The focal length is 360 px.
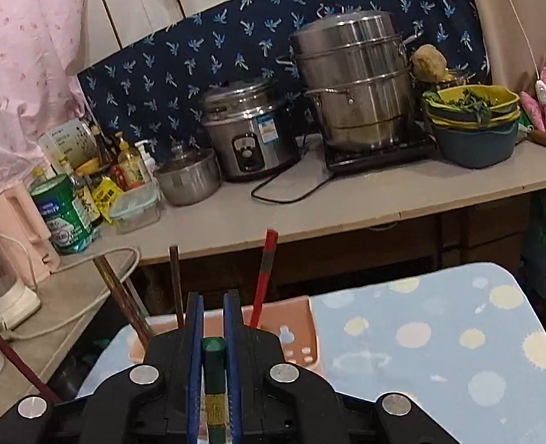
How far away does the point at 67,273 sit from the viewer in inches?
29.25

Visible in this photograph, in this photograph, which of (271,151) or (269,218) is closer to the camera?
(269,218)

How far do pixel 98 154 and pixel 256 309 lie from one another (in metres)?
1.064

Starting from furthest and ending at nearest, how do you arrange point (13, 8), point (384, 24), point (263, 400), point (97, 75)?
point (97, 75)
point (13, 8)
point (384, 24)
point (263, 400)

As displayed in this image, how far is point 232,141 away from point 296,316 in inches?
27.06

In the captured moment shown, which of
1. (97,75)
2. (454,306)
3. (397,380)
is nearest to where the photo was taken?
(397,380)

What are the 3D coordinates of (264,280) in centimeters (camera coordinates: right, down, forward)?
(-0.7, 5.3, 32.9)

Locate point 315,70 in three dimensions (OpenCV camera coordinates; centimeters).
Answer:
(10.9, -35.5, 79.8)

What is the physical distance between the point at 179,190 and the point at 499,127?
0.827m

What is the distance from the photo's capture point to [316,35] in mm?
746

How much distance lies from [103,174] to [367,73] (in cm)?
85.1

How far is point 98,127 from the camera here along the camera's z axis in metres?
1.109

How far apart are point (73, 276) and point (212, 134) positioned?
536mm

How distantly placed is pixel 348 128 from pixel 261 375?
2.691ft

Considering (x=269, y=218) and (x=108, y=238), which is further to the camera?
(x=108, y=238)

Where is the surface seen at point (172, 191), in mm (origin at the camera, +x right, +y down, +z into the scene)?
(-279, -86, 981)

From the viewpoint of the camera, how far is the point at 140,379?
7.1 cm

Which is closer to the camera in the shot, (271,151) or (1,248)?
(1,248)

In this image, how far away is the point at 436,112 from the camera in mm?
733

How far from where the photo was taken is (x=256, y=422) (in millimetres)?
66

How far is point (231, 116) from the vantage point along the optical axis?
934 mm

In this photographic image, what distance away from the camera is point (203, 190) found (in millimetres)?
991

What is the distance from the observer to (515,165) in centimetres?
68.5
